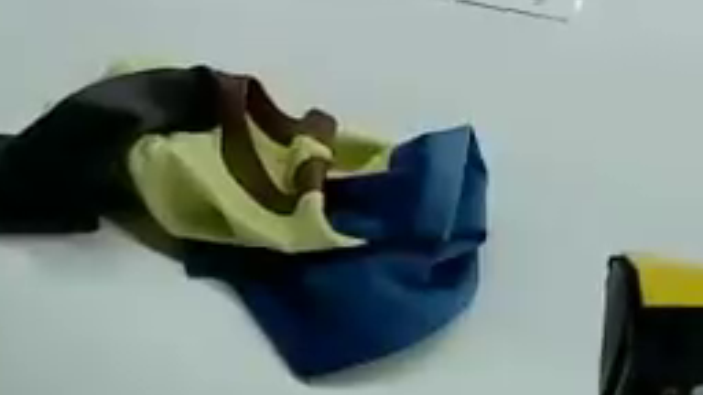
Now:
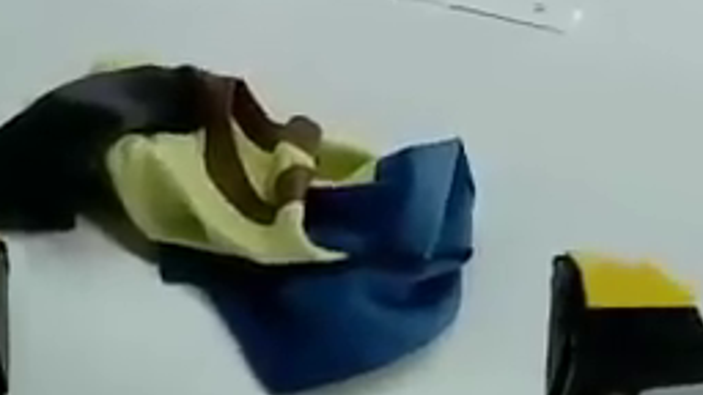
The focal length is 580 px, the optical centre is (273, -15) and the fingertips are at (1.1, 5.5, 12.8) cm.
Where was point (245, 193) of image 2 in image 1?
[265, 186]
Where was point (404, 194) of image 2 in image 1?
[420, 181]
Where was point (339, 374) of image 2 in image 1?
[364, 355]
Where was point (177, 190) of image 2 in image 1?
[198, 187]
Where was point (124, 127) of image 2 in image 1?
[143, 128]
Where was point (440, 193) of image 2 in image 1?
[455, 177]
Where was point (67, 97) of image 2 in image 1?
[85, 101]
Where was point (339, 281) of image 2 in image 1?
[361, 265]
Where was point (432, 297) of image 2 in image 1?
[451, 278]
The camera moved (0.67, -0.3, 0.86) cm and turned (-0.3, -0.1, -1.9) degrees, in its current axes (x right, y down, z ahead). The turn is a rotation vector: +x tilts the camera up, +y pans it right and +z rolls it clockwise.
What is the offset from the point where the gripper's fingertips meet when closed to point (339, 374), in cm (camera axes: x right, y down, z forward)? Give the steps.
Match in image 1: (364, 355)
Lens distortion: too large to triangulate
Depth by eye ≈ 20.0 cm
Right of the camera ≈ 2.7 cm
Down from the camera ≈ 16.1 cm
Offset = (right, down, depth) - fingertips = (2.7, 16.1, 20.0) - (1.1, 5.5, 12.8) = (1.6, 10.6, 7.2) cm
Is that point where the fingertips would close? no
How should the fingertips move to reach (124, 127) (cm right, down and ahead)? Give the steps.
Match in image 1: (143, 128)
Lens distortion: small
Without the rotation = (143, 128) rotated by (0.3, 0.1, 1.9) degrees = (140, 120)
Parallax in x = 140 - 124 = 16 px
Pixels from centre = 140 - 273 = -133 px
Depth = (focal length × move right - pixels from centre × move ahead) / parallax = (580 × 0.67 - (-133) × 0.86) / 16 = (388.6 - (-114.38)) / 16 = 502.98 / 16 = 31.4 cm
Right of the camera ≈ -8.4 cm
Down from the camera ≈ 8.1 cm
Offset = (right, down, depth) - fingertips = (-8.4, 8.1, 31.4) - (1.1, 5.5, 12.8) = (-9.5, 2.6, 18.6) cm
Is that point where the fingertips would close? no
